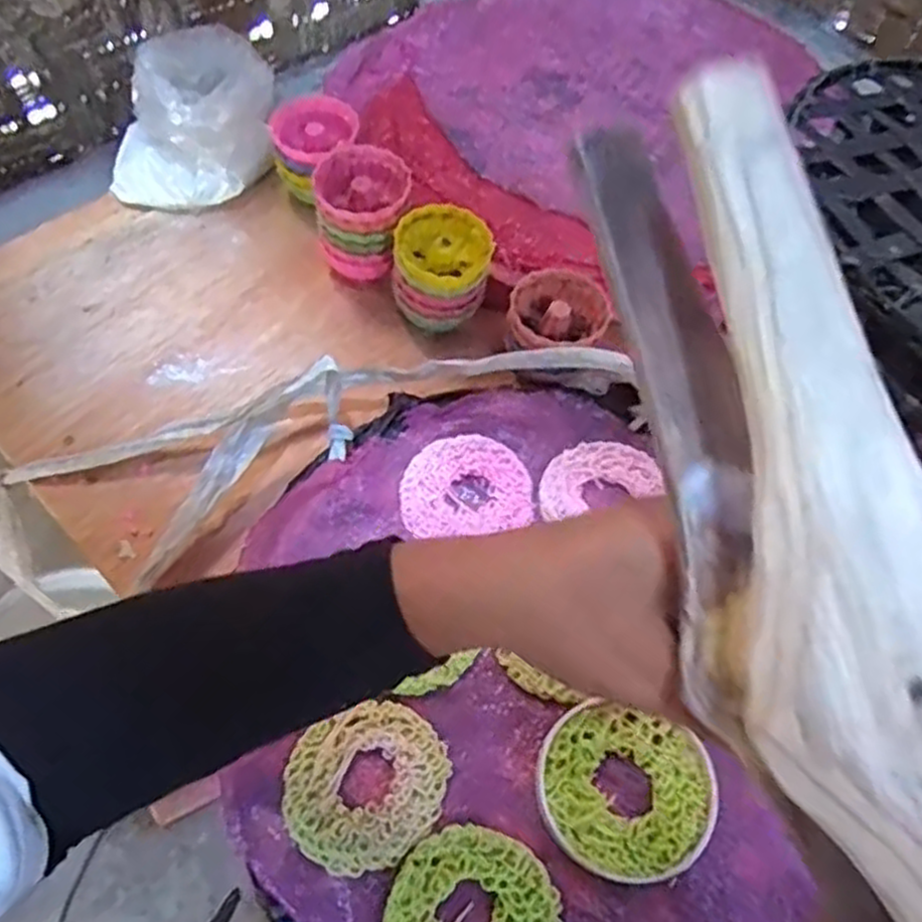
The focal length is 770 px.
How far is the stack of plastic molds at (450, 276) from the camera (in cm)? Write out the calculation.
Edges: (442, 203), (442, 333)
Real size: about 8.7 cm
Apparent size = 333 - 203 = 130 px
Depth = focal length * real size / apparent size = 770 * 8.7 / 130 = 51.5 cm
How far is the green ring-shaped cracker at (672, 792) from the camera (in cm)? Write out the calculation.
Edges: (627, 708), (628, 885)
Real size: about 8.9 cm
Apparent size = sqrt((628 - 627)^2 + (885 - 708)^2) = 177 px
Depth = focal length * real size / apparent size = 770 * 8.9 / 177 = 38.7 cm
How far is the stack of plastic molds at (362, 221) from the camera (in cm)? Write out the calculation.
Edges: (362, 143), (362, 282)
Real size: about 9.6 cm
Apparent size = 282 - 143 = 139 px
Depth = focal length * real size / apparent size = 770 * 9.6 / 139 = 53.2 cm
